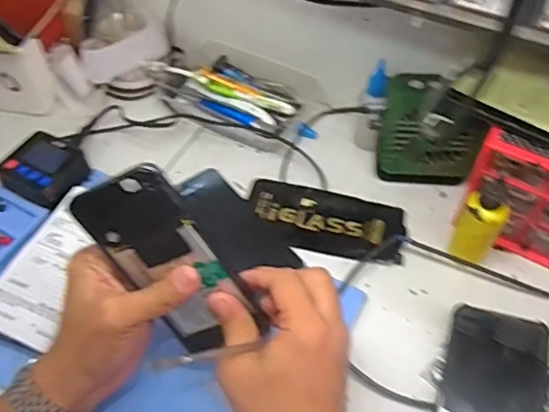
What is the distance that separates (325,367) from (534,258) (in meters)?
0.289

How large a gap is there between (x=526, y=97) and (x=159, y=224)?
1.022ft

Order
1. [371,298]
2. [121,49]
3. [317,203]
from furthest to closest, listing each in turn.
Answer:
[121,49]
[317,203]
[371,298]

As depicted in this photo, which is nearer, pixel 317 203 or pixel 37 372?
pixel 37 372

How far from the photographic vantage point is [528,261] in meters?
0.524

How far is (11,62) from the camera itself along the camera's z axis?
23.50 inches

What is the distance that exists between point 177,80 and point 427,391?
430mm

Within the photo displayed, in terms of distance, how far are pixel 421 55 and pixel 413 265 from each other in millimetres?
206

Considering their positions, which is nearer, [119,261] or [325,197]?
[119,261]

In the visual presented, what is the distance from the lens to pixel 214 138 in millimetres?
625

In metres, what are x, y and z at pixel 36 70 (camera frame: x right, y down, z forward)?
(-0.264, -0.150, 0.615)

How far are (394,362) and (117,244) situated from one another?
25.1 cm

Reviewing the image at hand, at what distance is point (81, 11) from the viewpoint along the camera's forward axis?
0.657m

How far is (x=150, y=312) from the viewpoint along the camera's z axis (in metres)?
0.381

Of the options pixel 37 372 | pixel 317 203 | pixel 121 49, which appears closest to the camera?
pixel 37 372

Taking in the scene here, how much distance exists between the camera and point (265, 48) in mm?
652

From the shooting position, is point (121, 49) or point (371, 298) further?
point (121, 49)

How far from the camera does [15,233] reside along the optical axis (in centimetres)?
54.6

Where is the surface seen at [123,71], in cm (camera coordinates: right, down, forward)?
(-17.6, -15.7, 64.9)

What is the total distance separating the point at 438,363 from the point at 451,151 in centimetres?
20.9

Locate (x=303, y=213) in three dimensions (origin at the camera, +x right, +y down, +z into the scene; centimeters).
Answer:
(3.0, 0.7, 56.5)

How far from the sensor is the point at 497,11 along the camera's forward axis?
35.9 cm

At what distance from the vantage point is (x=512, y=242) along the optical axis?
1.762 feet
